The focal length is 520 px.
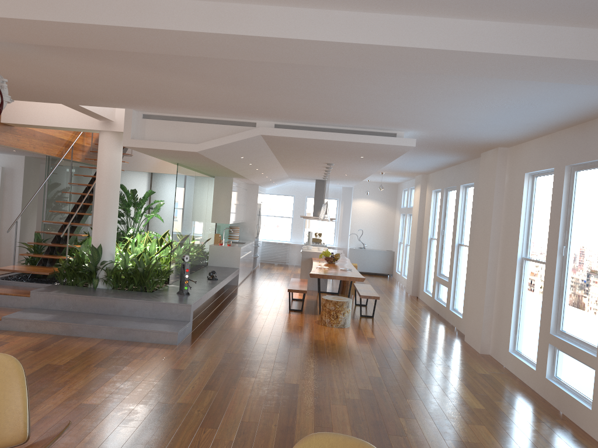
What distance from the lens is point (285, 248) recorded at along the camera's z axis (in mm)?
16007

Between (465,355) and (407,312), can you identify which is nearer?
(465,355)

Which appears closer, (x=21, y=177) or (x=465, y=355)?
(x=465, y=355)

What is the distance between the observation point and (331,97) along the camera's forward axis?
4.61m

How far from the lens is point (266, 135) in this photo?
19.8 feet

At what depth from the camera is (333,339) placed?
273 inches

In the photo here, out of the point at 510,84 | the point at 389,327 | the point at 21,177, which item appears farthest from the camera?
the point at 21,177

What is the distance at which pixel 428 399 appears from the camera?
192 inches

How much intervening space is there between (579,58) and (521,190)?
140 inches

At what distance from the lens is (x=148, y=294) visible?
23.1 ft

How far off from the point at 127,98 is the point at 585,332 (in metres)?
5.00

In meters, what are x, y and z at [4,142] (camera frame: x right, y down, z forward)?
(-4.19, -1.16, 7.38)

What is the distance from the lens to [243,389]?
186 inches

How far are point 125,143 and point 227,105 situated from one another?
4.90ft

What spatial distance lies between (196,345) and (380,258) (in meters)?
9.60

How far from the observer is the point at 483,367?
6122 mm

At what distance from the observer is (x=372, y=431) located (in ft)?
13.3

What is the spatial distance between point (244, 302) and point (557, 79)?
678cm

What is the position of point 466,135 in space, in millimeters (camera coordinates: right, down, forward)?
(1949, -1030, 6032)

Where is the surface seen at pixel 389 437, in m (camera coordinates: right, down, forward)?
(0.69, 1.63, 3.97)

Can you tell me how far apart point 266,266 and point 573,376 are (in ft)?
35.6

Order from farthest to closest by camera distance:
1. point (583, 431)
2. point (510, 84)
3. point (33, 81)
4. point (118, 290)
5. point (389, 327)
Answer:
point (389, 327)
point (118, 290)
point (33, 81)
point (583, 431)
point (510, 84)

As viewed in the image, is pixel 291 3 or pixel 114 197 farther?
pixel 114 197
